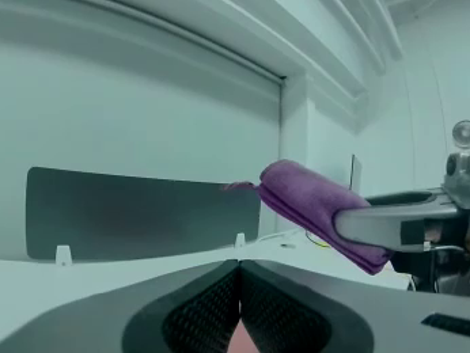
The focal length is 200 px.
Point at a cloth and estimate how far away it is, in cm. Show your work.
Pixel: (302, 196)
Edges: (305, 229), (333, 182)
Size in pixels = √((333 - 305)² + (229 - 182)²) = 55 px
True size ≈ 5.1 cm
Distance = focal length · true size / size in pixels = 200 · 5.1 / 55 = 18.5 cm
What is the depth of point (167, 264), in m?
0.551
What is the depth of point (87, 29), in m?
0.665
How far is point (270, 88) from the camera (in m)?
1.377
